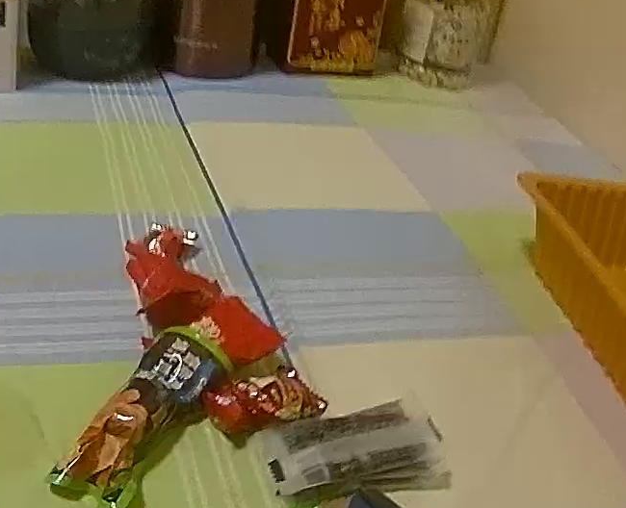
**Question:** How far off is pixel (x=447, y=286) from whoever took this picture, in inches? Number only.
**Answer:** 19.5

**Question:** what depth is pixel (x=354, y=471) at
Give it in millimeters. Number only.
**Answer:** 323

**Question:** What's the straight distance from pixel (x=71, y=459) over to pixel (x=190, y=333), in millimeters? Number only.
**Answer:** 98

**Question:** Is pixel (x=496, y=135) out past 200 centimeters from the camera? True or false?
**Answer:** false

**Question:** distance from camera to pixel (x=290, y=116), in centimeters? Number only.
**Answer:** 67.4

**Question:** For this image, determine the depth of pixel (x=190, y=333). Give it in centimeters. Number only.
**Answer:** 36.7

